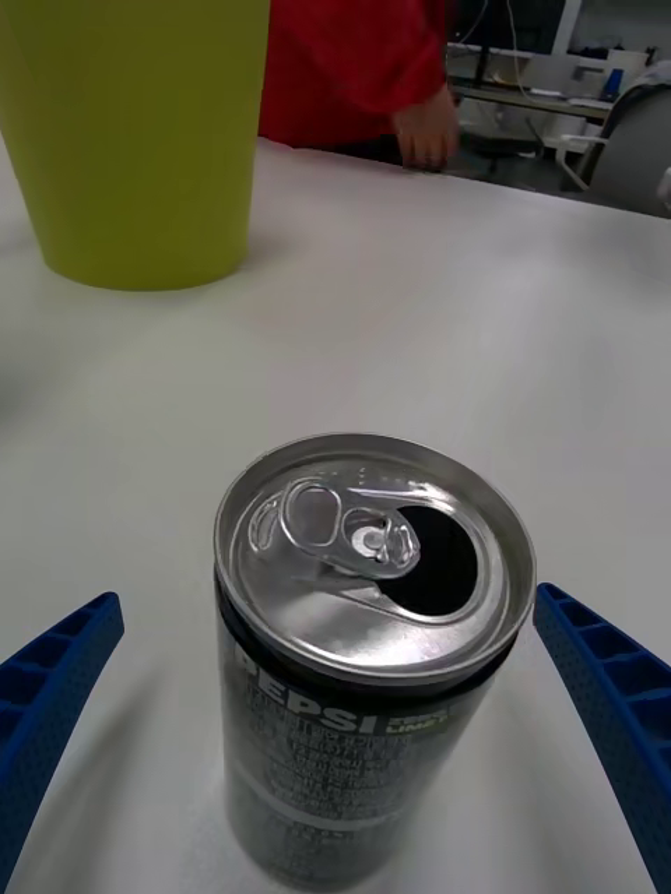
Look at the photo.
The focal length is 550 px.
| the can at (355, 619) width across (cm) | 4.7 |
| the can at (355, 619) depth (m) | 0.080 |
